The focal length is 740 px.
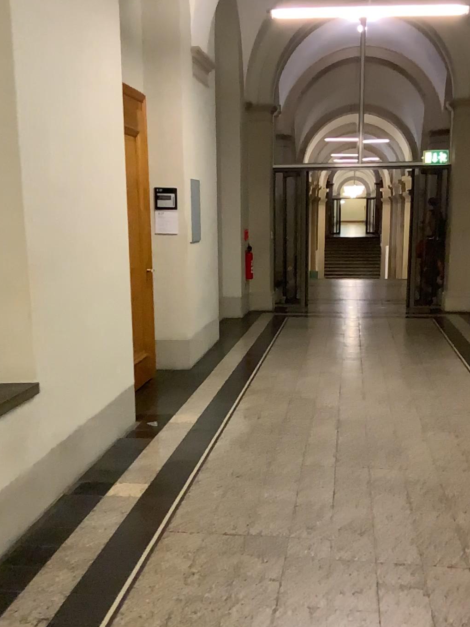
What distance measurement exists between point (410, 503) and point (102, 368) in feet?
6.92

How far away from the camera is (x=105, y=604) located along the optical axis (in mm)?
2874

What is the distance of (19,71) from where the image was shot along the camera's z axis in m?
3.55

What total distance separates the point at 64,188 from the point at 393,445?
8.40ft

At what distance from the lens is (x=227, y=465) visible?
4391 mm

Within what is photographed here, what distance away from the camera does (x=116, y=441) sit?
15.9ft

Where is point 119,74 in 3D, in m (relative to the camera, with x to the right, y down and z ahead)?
(-0.78, -1.62, 5.11)

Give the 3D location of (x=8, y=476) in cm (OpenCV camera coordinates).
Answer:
(-103, 75, 338)

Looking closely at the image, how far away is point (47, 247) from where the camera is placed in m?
3.87

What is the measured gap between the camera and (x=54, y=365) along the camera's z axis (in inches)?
156

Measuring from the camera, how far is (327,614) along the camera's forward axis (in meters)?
2.78

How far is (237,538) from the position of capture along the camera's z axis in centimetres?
344

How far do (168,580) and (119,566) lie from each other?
10.2 inches

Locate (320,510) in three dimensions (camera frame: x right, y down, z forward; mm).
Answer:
(440, 1015, 3734)

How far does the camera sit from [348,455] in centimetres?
455
